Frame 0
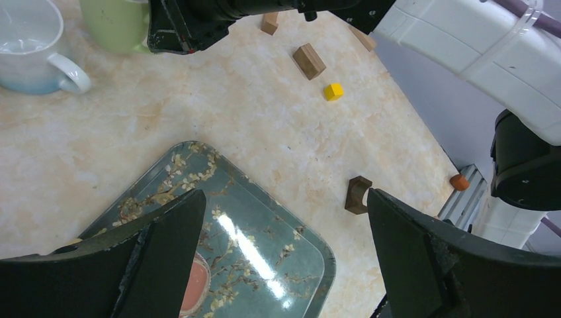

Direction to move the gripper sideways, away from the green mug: right.
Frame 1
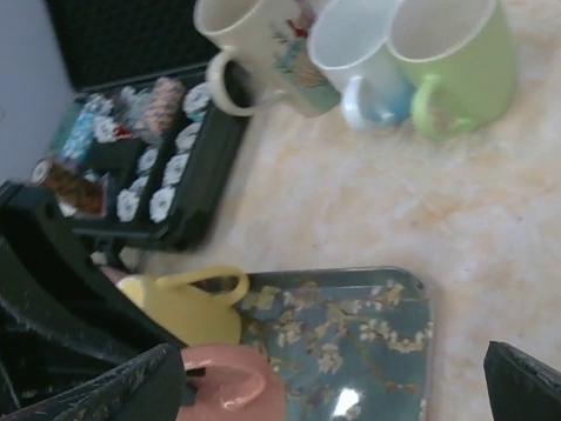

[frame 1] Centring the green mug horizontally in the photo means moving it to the left.
